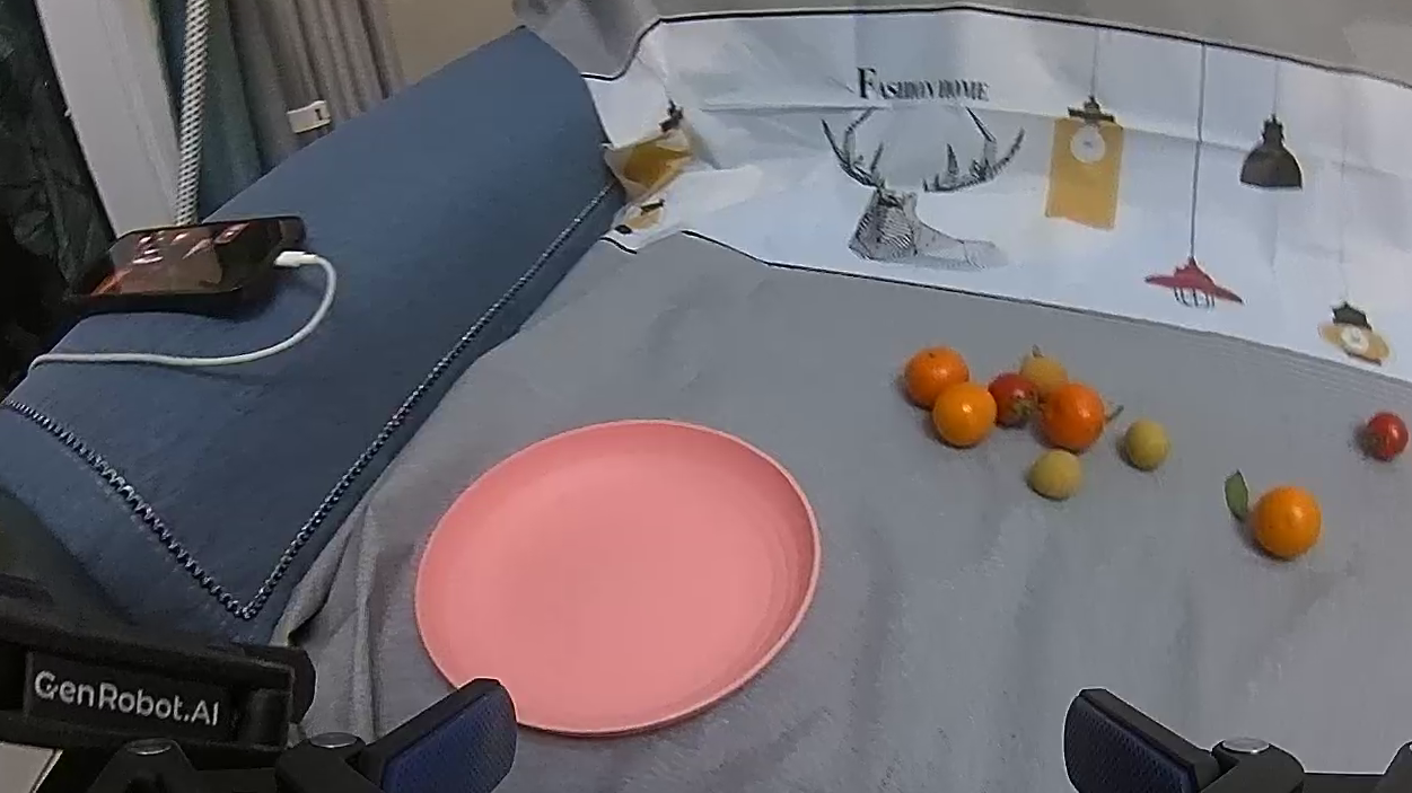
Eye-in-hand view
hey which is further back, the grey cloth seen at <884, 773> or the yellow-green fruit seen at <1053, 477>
the yellow-green fruit

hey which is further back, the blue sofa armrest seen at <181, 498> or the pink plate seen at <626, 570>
the pink plate

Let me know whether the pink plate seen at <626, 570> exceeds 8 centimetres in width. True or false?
true

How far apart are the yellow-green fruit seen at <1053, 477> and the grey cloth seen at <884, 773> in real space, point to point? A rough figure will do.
roughly 20 centimetres

